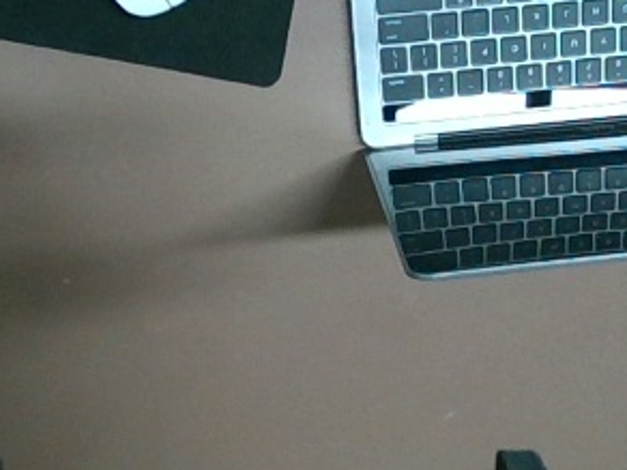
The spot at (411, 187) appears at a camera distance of 45 centimeters.
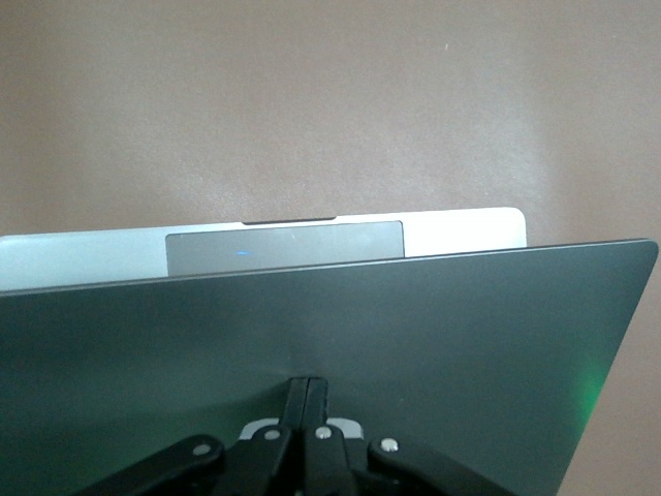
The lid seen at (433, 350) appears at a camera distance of 17 centimeters.
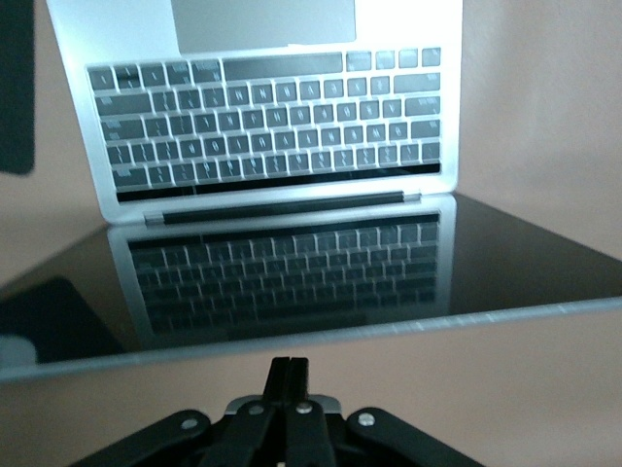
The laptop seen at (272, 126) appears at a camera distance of 30 centimeters.
